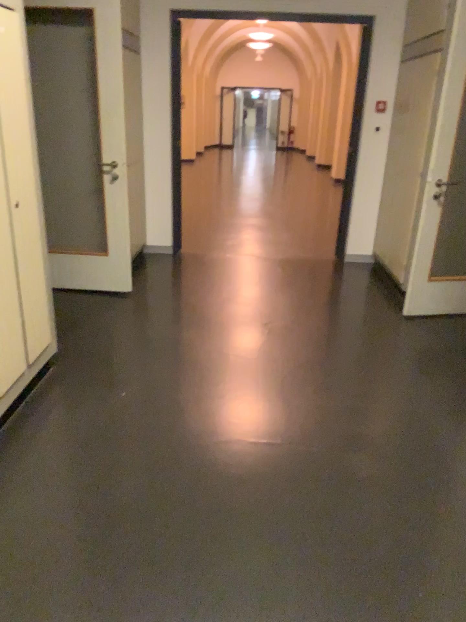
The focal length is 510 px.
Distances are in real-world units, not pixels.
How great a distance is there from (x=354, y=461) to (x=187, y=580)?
932 millimetres

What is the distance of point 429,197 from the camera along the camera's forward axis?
3473mm

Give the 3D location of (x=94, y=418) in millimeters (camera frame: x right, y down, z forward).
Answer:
(-665, 550, 2459)

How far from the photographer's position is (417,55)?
3.99 meters

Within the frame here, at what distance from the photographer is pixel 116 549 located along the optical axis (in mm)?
1726

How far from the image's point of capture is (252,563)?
1.70 metres

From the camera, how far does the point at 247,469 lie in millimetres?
2152

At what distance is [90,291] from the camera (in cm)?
407

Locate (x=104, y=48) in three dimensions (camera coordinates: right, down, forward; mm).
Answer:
(-876, -1751, 3486)

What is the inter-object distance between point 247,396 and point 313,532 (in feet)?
3.19

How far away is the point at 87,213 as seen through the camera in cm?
401

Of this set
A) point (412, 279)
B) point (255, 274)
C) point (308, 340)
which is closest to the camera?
point (308, 340)

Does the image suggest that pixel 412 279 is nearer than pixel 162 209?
Yes

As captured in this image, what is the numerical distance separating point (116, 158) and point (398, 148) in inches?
94.6

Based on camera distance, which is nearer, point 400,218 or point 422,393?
point 422,393

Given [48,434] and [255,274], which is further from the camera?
[255,274]

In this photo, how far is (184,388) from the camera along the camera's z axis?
277 cm

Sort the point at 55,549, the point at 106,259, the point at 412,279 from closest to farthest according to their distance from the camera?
the point at 55,549
the point at 412,279
the point at 106,259

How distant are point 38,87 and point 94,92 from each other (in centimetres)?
44

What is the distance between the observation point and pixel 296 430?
2.44 metres

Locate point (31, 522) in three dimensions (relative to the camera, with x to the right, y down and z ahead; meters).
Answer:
(-0.72, 0.79, 1.84)

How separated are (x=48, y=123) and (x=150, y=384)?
7.33ft

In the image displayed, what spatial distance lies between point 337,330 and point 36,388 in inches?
78.9
